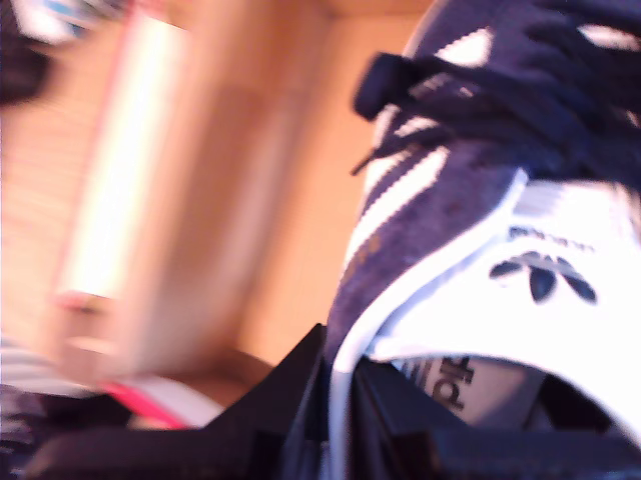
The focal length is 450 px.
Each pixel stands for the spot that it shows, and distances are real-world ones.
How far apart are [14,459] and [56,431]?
1.04 inches

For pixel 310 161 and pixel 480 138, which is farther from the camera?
pixel 310 161

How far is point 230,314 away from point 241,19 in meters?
0.232

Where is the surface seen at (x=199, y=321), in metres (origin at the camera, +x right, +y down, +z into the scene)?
(-0.104, 0.067, 0.374)

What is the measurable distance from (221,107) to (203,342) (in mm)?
190

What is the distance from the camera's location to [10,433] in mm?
292

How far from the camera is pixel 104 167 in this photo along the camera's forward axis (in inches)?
19.74

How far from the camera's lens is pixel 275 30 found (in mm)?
355

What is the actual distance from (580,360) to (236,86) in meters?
0.315

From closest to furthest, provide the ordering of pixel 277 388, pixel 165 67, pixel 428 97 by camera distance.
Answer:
pixel 277 388 → pixel 428 97 → pixel 165 67

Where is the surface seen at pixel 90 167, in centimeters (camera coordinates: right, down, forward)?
(-27.4, -8.5, 53.3)

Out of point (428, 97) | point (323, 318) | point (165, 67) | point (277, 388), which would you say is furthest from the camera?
point (165, 67)

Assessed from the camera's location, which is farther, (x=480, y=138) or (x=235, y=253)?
(x=235, y=253)

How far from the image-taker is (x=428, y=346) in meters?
0.085

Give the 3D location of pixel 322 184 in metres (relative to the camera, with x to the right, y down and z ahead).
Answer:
(-0.004, -0.046, 0.379)

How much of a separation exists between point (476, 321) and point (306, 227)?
11.65 inches

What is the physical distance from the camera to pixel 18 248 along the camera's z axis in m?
0.566

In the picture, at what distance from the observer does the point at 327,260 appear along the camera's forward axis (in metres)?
0.362

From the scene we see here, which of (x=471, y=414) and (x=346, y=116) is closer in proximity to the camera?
(x=471, y=414)

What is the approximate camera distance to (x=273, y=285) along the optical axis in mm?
382

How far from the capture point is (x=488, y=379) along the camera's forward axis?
10.6 cm

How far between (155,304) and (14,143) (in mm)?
440

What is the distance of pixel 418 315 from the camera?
0.089 metres
